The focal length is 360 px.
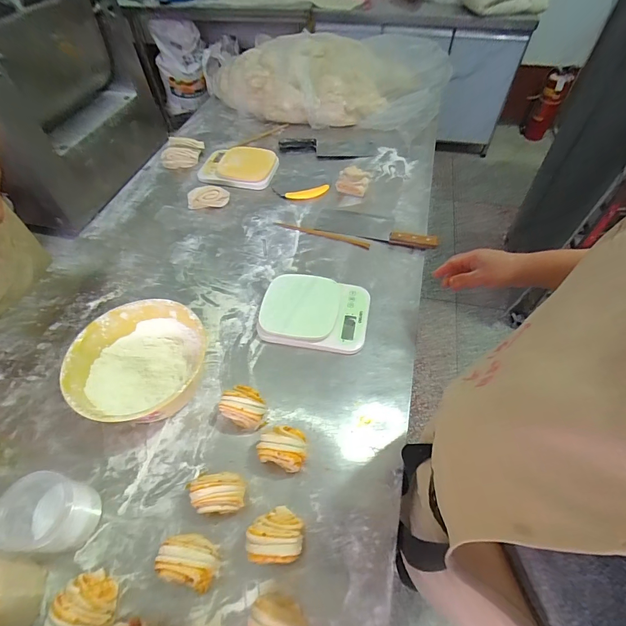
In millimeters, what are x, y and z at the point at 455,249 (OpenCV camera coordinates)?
(739, -327, 1849)

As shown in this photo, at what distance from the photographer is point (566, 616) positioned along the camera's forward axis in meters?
0.15

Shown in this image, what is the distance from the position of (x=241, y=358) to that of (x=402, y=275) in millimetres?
366

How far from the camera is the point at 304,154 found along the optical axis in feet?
3.30

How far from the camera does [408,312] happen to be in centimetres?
67.8

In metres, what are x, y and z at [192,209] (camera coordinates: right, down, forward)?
(-0.293, -0.251, 0.868)

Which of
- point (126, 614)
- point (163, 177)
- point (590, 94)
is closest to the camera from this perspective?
point (126, 614)

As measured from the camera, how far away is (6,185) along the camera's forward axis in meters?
1.96

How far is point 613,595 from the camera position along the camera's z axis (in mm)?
141

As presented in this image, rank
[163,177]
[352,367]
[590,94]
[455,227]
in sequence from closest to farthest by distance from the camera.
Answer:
[352,367], [163,177], [590,94], [455,227]

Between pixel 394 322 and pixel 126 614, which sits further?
pixel 394 322

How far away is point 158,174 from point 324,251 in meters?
0.57

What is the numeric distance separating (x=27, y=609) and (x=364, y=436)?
460 mm

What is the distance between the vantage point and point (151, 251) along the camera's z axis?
80.0 centimetres

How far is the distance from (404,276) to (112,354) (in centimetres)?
55.8

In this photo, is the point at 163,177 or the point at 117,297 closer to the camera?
the point at 117,297

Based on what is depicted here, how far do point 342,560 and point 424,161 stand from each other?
3.102ft

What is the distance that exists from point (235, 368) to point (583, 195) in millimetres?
1413

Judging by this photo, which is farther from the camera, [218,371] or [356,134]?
[356,134]

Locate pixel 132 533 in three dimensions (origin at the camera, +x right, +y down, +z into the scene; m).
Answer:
(-0.240, 0.293, 0.475)

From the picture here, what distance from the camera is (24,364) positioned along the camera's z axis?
2.091 feet

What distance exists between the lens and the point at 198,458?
1.737 feet

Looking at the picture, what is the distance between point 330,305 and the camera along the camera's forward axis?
2.168 feet
